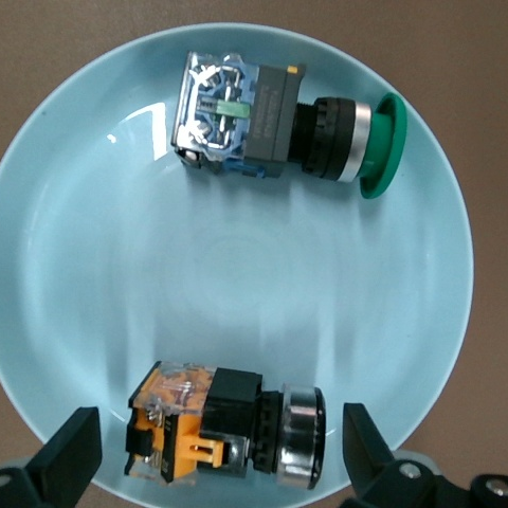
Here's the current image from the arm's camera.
1. If you faced the camera, which of your ears, left or right, would be nearer to the green cap seen at (385,146)?
left
2. Seen by the camera, which item is not farther right, the orange switch seen at (225,422) or the green cap seen at (385,146)?
the orange switch
3. With y pointing up, when moving the mouse from the green cap seen at (385,146) to the orange switch seen at (225,422), is the vertical offset positive or negative?
negative
